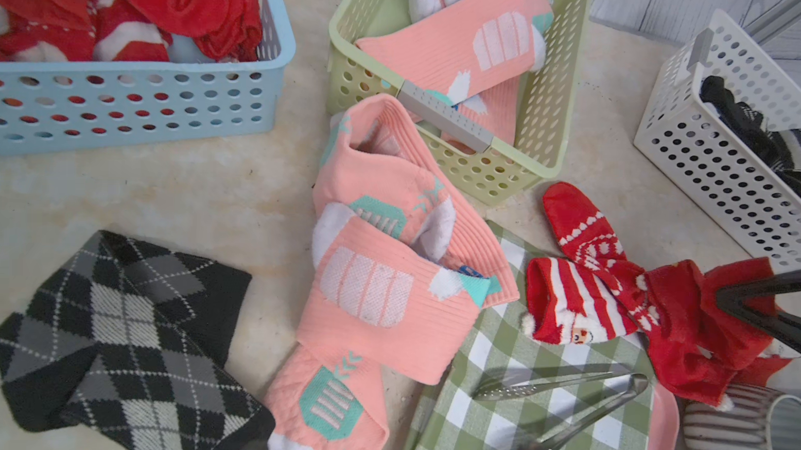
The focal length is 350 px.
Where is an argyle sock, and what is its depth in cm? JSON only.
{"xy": [124, 346], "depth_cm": 21.6}
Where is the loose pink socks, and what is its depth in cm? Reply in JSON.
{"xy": [379, 273], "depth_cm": 22.5}
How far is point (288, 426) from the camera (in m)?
0.23
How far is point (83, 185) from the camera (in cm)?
24.2
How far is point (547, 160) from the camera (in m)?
0.30
